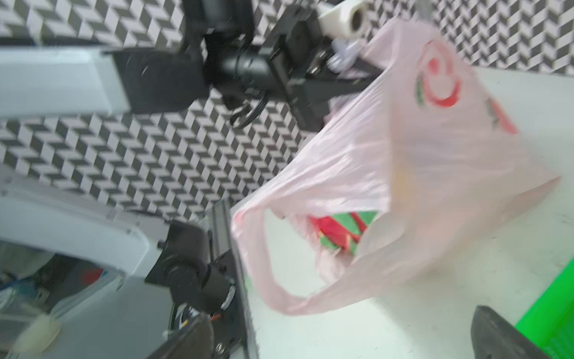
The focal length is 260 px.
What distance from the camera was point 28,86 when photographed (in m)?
0.28

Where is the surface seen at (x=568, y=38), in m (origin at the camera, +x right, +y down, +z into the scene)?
(0.516, -0.246, 0.391)

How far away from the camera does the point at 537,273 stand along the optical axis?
0.24 metres

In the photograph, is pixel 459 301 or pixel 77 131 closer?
pixel 459 301

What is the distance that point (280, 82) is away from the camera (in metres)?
0.25

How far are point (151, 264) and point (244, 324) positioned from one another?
15.5 centimetres

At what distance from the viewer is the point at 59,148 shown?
60.2 centimetres

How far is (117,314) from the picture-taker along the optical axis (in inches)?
23.37

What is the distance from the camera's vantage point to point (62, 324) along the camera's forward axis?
2.224ft

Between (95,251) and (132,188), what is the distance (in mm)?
352

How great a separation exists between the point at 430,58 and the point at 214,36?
0.718 feet

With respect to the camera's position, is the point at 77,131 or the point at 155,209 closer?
the point at 77,131

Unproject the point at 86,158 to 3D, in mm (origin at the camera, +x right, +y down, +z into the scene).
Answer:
(-412, -41, 621)

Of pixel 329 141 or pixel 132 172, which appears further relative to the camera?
pixel 132 172

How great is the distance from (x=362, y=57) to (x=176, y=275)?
34.8 cm

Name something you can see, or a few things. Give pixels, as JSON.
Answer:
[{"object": "pink dragon fruit", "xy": [340, 228]}]

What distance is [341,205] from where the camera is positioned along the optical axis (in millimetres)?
168

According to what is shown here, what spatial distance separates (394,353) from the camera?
0.27 m
